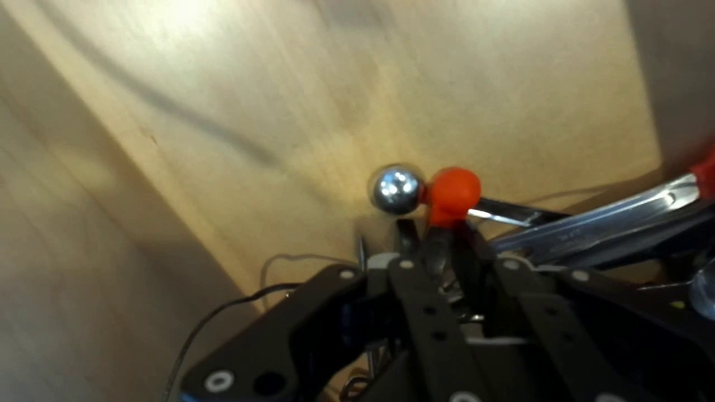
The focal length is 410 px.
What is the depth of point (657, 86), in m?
0.15
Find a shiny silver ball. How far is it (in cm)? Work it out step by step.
Pixel: (397, 190)
Edge pixels: (389, 214), (403, 164)
Apparent span = √((403 − 389)² + (214 − 164)²) = 52 px
Real span ≈ 2.1 cm
Depth = focal length × real span / apparent span = 410 × 2.1 / 52 = 16.6 cm
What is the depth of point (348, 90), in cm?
15.1
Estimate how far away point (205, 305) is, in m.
0.19
